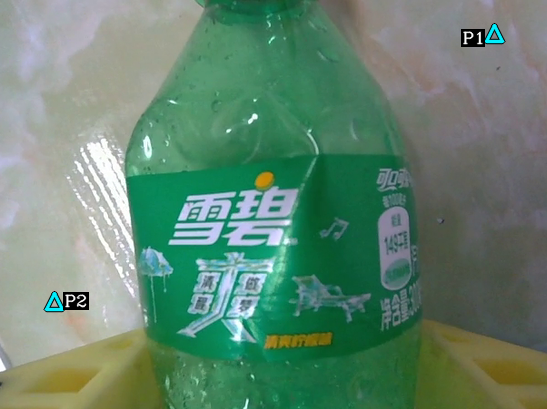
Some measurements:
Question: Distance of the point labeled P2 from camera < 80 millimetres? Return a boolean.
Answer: false

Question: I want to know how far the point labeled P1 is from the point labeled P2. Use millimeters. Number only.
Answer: 167

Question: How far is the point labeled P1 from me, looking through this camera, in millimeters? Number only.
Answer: 113

